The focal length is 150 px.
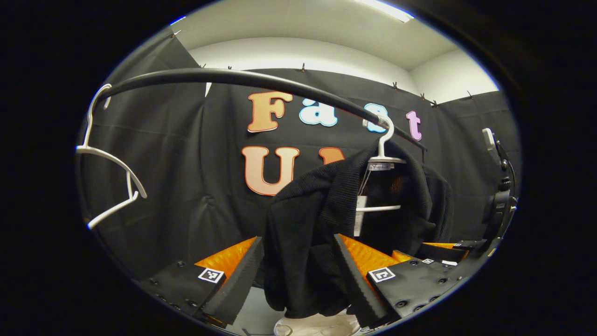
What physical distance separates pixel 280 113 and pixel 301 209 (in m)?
0.73

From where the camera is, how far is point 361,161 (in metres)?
0.20

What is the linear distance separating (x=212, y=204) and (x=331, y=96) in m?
0.85

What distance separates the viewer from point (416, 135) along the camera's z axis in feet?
2.45

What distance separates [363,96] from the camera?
32.98 inches

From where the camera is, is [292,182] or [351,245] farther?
[292,182]

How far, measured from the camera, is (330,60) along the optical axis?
900mm

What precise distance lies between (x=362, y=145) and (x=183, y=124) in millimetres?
1030

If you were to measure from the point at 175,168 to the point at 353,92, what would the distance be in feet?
3.86

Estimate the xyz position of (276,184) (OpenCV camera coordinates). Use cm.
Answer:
(-11.6, 8.8, 79.2)

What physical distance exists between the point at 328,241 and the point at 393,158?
0.19 meters

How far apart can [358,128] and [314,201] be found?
0.79 m

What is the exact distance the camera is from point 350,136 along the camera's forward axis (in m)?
0.83

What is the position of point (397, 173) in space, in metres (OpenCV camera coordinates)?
(0.175, 0.007, 0.222)

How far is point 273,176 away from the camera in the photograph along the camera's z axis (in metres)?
0.80

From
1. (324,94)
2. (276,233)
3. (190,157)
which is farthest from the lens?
(190,157)

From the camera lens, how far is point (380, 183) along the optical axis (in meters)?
0.24

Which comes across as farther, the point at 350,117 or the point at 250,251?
the point at 350,117

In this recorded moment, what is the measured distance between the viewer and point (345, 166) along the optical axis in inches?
8.29

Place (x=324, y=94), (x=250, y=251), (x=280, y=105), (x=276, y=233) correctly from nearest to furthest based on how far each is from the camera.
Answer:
(x=250, y=251), (x=324, y=94), (x=276, y=233), (x=280, y=105)

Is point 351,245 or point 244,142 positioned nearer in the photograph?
point 351,245

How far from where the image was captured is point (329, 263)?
19.0 cm

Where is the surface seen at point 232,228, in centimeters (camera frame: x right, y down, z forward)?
(-39.7, 40.5, 78.2)
